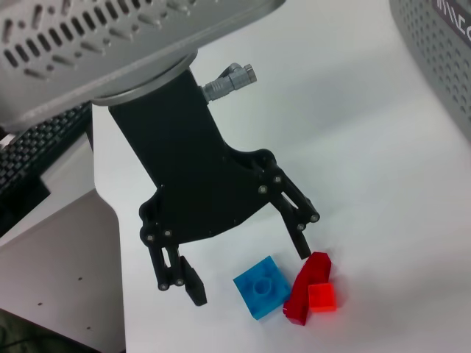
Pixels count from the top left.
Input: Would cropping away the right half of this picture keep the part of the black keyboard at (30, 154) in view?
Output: yes
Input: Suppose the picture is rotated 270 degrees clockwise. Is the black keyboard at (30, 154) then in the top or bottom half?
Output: bottom
